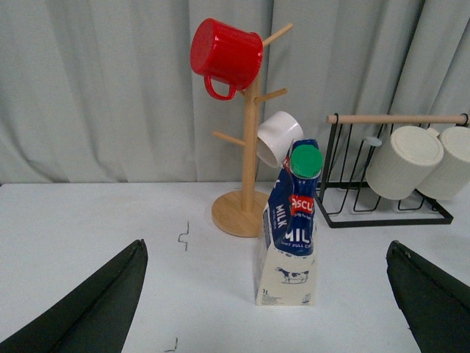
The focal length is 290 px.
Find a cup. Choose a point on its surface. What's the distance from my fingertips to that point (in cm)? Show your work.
Where the fingertips would meet: at (260, 243), depth: about 10.2 cm
Cup: at (225, 55), depth: about 33.5 cm
Ahead = object depth - fingertip depth = 33.5 - 10.2 = 23.3 cm
Right of the fingertips: about -1.9 cm
Down from the fingertips: about -16.5 cm
Total distance = sqrt(ahead^2 + right^2 + down^2) = sqrt(23.3^2 + (-1.9)^2 + (-16.5)^2) = 28.6 cm
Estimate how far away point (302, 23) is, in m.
0.430
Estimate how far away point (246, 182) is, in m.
0.482
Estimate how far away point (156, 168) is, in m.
0.587
